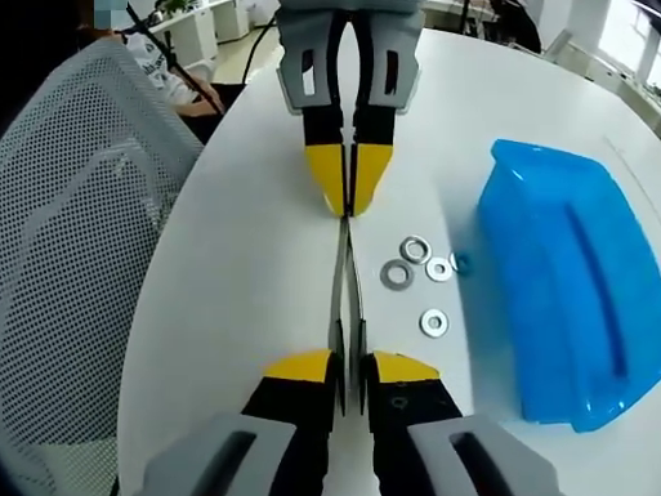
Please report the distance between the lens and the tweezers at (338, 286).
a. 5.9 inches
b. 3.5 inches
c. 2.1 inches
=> a. 5.9 inches
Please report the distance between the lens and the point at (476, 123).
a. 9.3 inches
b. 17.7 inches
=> a. 9.3 inches
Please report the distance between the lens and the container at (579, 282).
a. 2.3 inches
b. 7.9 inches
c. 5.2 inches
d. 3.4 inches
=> c. 5.2 inches
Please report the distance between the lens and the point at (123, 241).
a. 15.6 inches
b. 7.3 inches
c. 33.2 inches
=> b. 7.3 inches
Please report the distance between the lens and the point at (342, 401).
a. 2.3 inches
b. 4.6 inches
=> b. 4.6 inches
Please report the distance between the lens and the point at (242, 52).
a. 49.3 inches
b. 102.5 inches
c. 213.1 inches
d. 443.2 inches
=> b. 102.5 inches
